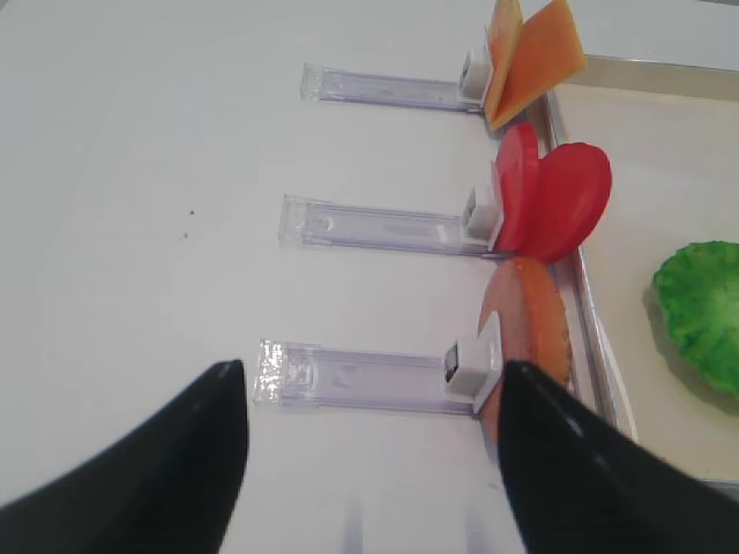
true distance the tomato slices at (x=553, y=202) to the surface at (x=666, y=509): 30.0 centimetres
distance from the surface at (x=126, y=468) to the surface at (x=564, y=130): 45.6 centimetres
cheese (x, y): (x=529, y=52)
